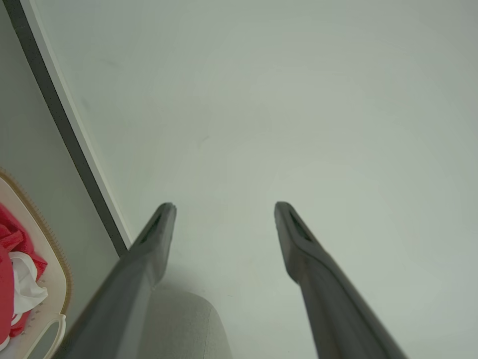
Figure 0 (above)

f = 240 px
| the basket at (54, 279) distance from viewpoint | 39 centimeters |
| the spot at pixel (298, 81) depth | 54 centimeters |
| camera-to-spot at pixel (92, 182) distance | 66 centimeters |
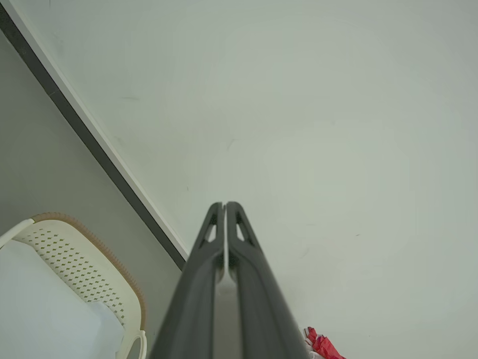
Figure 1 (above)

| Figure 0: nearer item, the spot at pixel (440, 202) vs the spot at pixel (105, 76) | the spot at pixel (105, 76) |
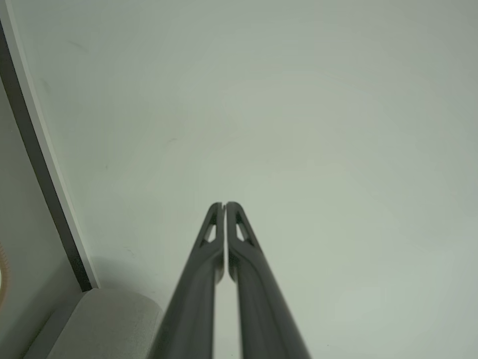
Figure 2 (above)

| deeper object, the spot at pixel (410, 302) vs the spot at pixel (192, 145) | the spot at pixel (410, 302) |
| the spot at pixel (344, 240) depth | 76 centimeters |
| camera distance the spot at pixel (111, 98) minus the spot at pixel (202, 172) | -9 centimeters |
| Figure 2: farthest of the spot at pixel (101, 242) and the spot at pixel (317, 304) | the spot at pixel (317, 304) |
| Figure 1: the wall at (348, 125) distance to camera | 59 centimeters |
